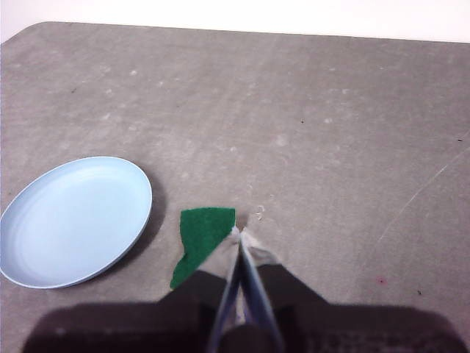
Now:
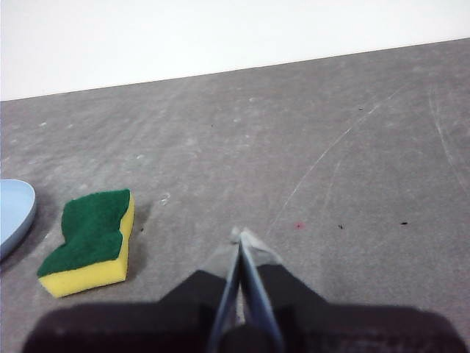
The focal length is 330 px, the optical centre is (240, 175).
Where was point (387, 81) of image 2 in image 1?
out of view
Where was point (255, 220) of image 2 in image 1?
[343, 262]
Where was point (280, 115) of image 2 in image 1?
[375, 125]
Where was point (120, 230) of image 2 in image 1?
hidden
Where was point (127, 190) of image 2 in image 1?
[232, 209]
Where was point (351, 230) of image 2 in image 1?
[428, 299]
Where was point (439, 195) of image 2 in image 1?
out of view
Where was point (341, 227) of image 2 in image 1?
[419, 293]
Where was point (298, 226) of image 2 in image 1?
[381, 281]
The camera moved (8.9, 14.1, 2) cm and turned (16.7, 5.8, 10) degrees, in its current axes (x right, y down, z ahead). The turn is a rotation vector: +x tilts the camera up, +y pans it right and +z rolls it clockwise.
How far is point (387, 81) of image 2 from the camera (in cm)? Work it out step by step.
In image 1: out of view, so can't triangulate
Depth: about 55.6 cm
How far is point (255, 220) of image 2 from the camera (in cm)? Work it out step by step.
In image 1: (343, 262)
Lens distortion: small
With the camera's turn undone = (343, 262) rotated by (-16.7, -5.8, -10) degrees = (341, 352)
Parallax in y = 352 - 220 = 132 px
Pixels from centre = 352 - 175 = 177 px
Depth = (focal length * move down - pixels from centre * move ahead) / parallax = (330 * 14.1 - 177 * 2) / 132 = (4653 - 354) / 132 = 4299 / 132 = 32.6 cm
